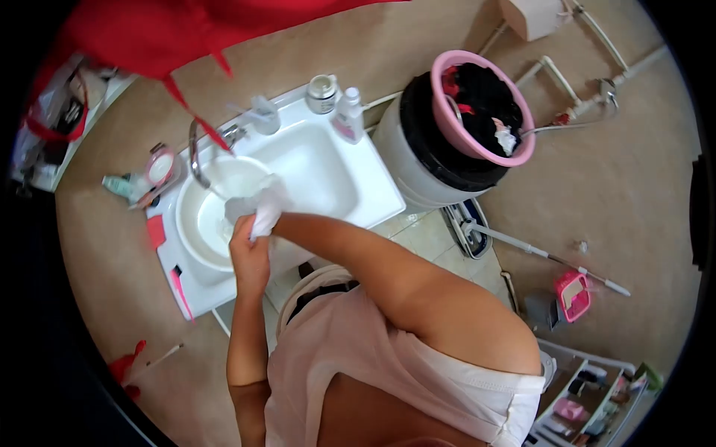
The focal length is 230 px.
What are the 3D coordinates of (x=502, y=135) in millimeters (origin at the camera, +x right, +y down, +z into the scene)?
(453, -239, 590)

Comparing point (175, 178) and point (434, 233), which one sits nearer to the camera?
point (175, 178)

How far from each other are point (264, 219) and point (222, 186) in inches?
17.40

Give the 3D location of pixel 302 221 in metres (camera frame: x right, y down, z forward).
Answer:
(-0.094, 0.016, 0.374)

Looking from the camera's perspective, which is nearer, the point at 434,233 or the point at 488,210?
the point at 488,210

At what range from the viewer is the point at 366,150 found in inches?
26.46

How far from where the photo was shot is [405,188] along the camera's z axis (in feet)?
2.923

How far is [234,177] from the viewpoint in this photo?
632 mm

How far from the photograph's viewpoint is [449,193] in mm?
843

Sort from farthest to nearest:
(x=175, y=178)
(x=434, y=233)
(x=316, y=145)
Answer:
(x=434, y=233), (x=316, y=145), (x=175, y=178)

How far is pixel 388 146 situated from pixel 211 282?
80.3 centimetres

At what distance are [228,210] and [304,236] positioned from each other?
0.867 ft

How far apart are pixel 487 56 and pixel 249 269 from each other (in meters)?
1.203

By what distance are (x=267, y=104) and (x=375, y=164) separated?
14.18 inches

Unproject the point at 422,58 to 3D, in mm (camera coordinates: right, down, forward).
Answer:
(251, -604, 731)

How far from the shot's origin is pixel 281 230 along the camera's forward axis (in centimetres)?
39.8

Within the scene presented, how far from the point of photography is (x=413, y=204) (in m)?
0.922

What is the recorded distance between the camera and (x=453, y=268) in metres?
1.396

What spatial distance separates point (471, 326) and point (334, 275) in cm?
33.2

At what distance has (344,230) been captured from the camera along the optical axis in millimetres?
340

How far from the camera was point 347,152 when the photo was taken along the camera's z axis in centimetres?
67.5

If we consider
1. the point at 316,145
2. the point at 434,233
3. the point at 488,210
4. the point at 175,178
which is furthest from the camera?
the point at 434,233
